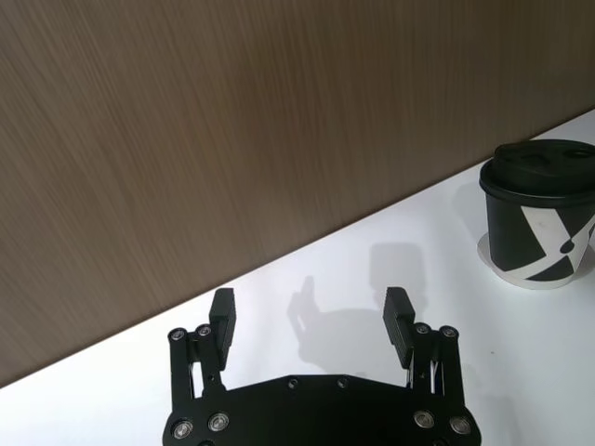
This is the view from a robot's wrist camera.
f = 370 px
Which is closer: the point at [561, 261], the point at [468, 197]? point at [561, 261]
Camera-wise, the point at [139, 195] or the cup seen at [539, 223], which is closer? cup seen at [539, 223]
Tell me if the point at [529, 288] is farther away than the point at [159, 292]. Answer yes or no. no
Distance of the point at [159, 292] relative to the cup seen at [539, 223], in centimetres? 34.3
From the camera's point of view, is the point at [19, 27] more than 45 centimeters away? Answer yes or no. no
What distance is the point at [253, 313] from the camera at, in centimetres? 31.1
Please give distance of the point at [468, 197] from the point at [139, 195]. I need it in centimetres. 34.0
